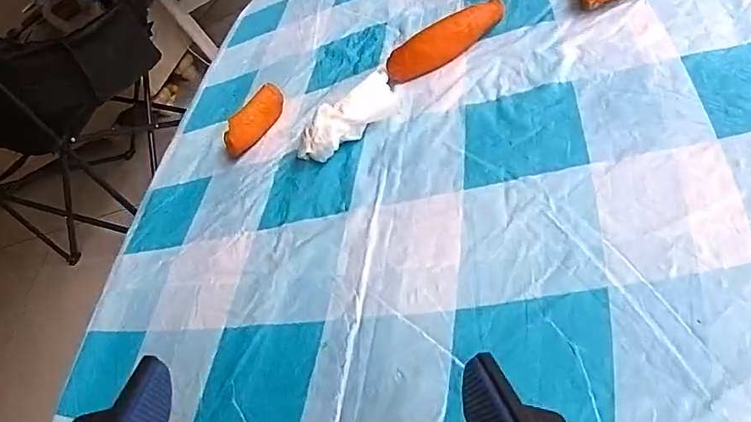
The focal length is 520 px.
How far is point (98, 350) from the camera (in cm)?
26.8
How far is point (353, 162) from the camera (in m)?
0.251
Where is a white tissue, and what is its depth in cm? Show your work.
Location: (337, 123)
Endpoints: (298, 149), (390, 88)
Size in the image = √((390 − 298)² + (149 − 88)²) = 110 px
True size ≈ 5.7 cm
Distance = focal length × true size ÷ size in the image = 520 × 5.7 ÷ 110 = 26.9 cm
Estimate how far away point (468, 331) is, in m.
0.165
